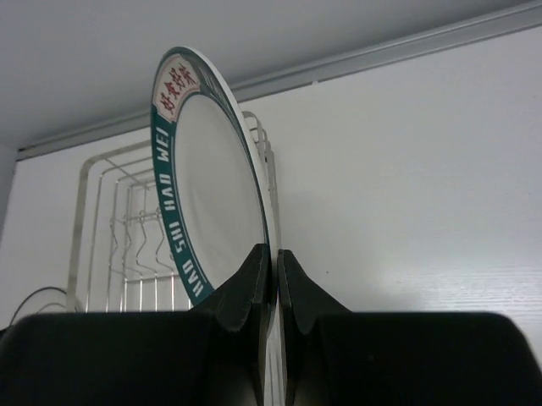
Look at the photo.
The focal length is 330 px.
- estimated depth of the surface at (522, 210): 15.5 inches
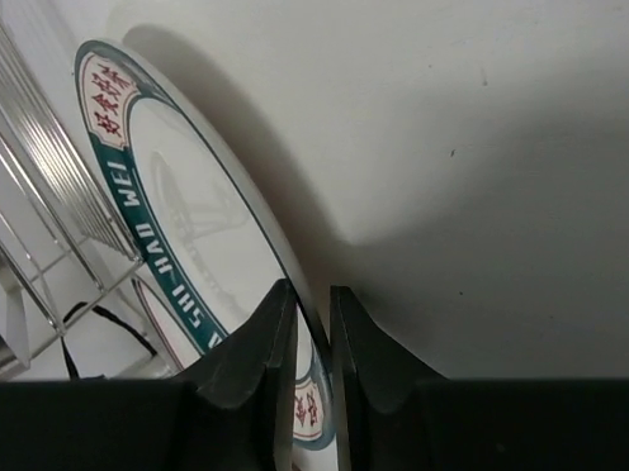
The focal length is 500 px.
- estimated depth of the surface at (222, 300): 9.3 inches
